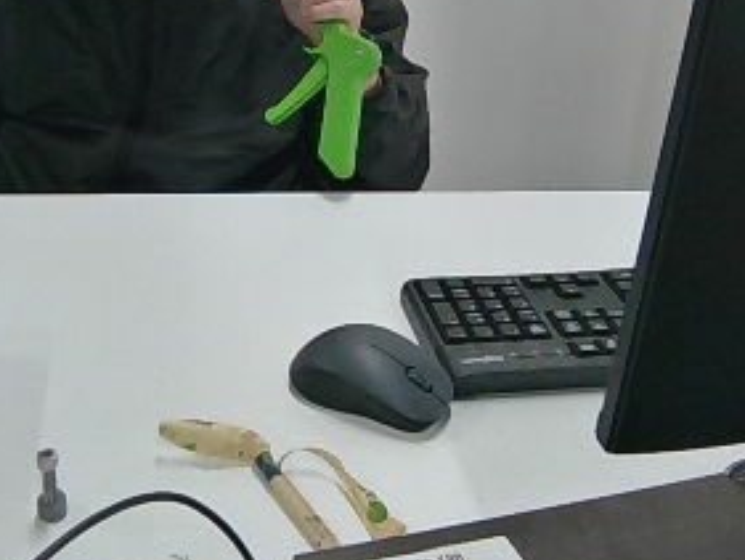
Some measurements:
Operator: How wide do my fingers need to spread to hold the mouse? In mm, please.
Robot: around 58mm
